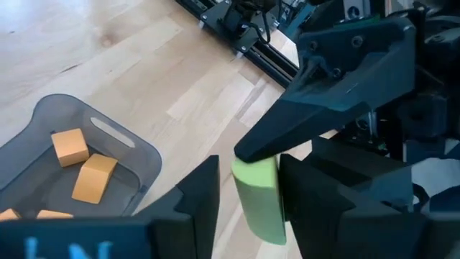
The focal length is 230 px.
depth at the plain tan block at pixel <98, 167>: 11 inches
